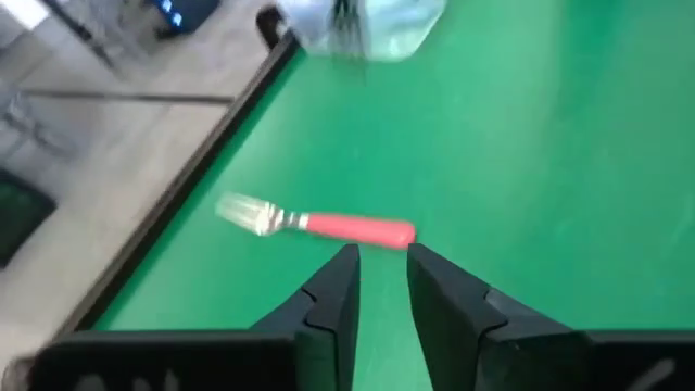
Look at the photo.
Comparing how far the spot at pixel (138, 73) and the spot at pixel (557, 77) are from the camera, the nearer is the spot at pixel (557, 77).
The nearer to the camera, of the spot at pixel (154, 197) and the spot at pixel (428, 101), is the spot at pixel (428, 101).
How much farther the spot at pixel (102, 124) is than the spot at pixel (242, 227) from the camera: 218.3 centimeters.
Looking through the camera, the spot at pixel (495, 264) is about 25.0 centimeters away.
